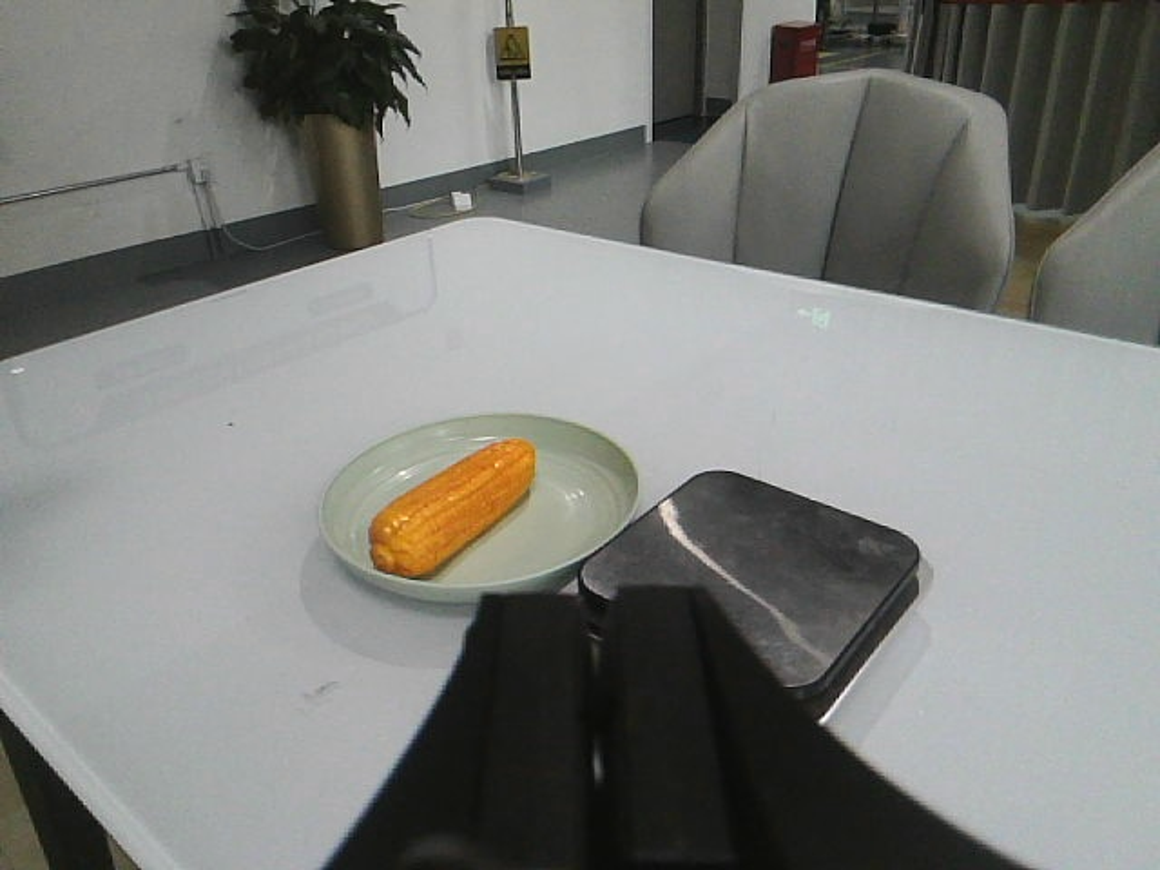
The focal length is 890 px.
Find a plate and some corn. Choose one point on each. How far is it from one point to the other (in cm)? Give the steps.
Plate: pixel (582, 499), depth ≈ 57.3 cm
Corn: pixel (432, 521), depth ≈ 50.0 cm
Difference in the image plane ≈ 8.5 cm
Depth difference = 57.3 - 50.0 = 7.3 cm
Distance = √(difference in the image plane² + depth difference²) = √(8.5² + 7.3²) = 11.2 cm
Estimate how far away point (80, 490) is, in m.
0.624
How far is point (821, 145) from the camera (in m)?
1.215
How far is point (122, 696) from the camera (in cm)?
44.6
